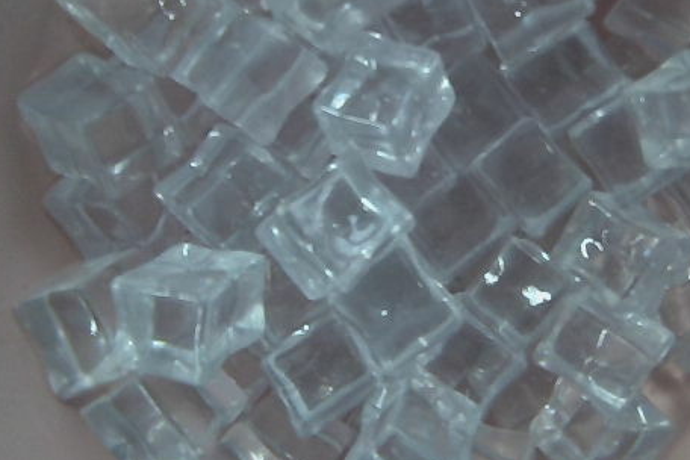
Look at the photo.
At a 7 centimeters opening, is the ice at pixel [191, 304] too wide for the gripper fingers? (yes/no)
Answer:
No
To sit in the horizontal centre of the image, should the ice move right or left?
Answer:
right
